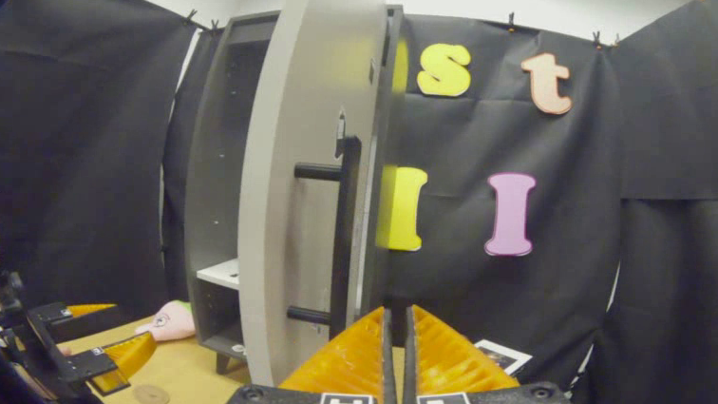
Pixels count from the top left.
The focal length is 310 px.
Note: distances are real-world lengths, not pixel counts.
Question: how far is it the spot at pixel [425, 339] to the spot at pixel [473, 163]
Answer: about 88.6 cm

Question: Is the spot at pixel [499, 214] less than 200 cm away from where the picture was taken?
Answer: yes

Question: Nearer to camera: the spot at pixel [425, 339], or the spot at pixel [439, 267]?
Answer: the spot at pixel [425, 339]

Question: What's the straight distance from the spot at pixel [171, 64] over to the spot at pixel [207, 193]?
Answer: about 96.7 cm

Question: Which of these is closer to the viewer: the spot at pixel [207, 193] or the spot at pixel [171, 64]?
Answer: the spot at pixel [207, 193]

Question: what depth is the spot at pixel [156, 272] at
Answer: about 104.5 cm

